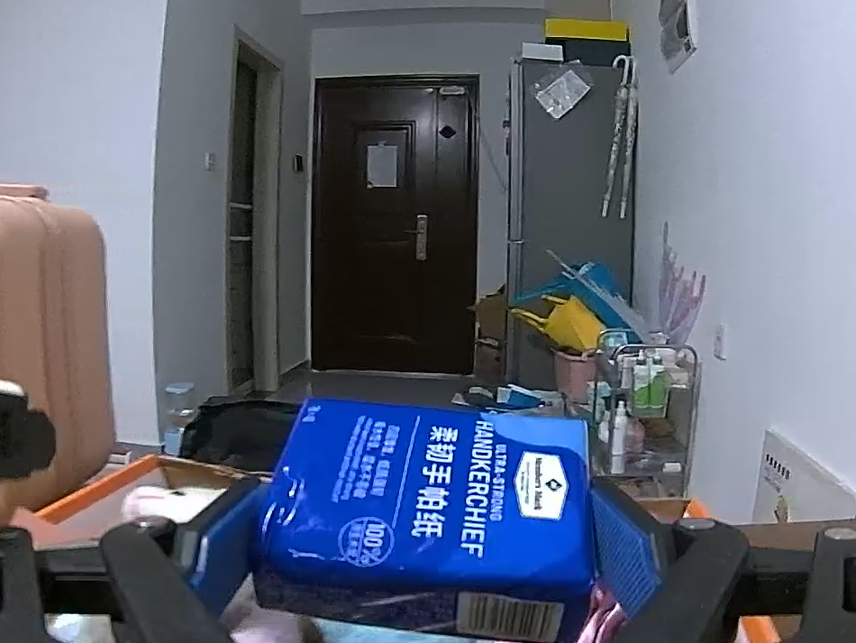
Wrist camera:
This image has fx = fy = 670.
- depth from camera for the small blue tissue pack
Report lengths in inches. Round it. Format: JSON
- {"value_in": 5}
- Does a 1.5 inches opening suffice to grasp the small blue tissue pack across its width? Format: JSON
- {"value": false}
